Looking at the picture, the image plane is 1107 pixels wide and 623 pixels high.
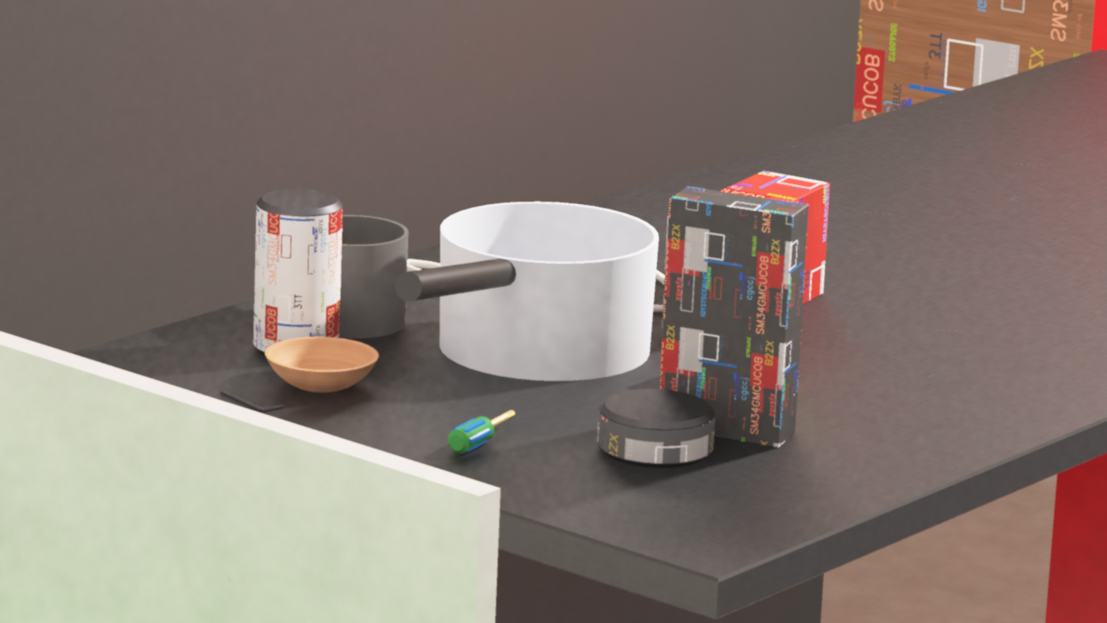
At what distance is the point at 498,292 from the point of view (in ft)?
10.88

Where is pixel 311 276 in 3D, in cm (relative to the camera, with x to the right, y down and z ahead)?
(-18.6, -2.7, 332.8)

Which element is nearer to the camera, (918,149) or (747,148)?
(918,149)

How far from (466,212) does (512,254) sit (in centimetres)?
6.2

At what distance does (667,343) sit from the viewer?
3.21 meters

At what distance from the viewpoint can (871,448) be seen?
10.521 ft

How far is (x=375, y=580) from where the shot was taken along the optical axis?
108.49 inches

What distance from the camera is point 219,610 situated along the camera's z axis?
2.85m

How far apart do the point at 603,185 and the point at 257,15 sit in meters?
0.58

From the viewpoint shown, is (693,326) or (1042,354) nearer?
(693,326)

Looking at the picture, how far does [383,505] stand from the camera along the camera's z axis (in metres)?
2.74

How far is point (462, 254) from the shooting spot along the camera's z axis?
10.929 ft

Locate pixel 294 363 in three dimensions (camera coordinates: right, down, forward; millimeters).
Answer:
(-198, 40, 3315)

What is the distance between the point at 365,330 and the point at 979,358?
1.591ft

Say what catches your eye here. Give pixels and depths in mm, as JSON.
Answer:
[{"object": "pot", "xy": [542, 299], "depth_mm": 3308}, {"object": "can", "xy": [655, 428], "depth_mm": 3133}]

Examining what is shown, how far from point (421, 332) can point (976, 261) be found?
535 mm

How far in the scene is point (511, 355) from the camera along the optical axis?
131.00 inches
